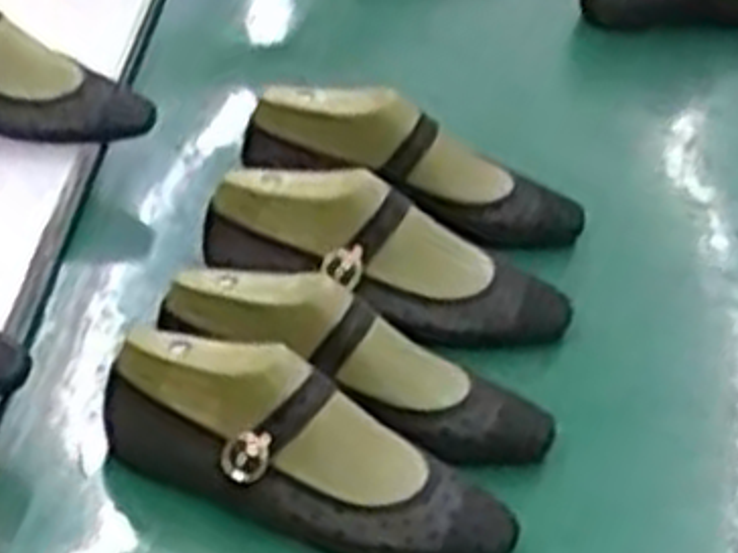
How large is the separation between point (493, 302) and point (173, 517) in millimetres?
316

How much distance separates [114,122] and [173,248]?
5.14 inches

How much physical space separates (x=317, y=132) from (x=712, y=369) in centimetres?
37.6

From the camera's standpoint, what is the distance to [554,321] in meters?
1.188

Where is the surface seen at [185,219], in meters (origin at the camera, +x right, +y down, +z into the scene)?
(-0.159, -0.048, 1.308)

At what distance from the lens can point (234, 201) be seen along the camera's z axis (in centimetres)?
117.7

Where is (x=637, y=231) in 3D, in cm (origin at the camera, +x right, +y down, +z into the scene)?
(23.1, -3.7, 133.3)

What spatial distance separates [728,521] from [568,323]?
0.747 ft

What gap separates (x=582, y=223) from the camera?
1316 mm

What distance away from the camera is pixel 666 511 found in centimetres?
103.6

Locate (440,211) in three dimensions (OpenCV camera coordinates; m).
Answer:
(0.058, -0.051, 1.248)

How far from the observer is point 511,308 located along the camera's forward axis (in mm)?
1177

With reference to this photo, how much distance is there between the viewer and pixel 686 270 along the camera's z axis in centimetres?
129.3

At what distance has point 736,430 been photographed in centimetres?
111.5

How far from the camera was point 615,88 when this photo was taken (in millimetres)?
1709

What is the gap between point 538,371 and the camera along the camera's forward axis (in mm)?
1131

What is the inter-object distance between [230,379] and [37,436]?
0.180 metres

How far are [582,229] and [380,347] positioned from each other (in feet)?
1.087
